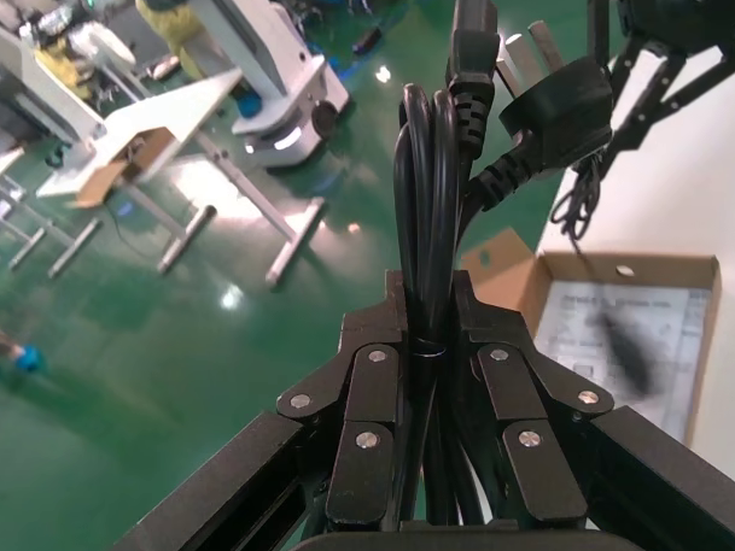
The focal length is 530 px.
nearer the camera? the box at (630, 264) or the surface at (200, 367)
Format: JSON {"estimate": "box at (630, 264)"}
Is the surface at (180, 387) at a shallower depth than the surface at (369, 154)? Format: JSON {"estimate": true}
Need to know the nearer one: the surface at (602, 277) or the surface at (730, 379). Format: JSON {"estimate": "surface at (730, 379)"}
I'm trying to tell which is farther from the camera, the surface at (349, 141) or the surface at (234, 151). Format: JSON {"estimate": "surface at (234, 151)"}
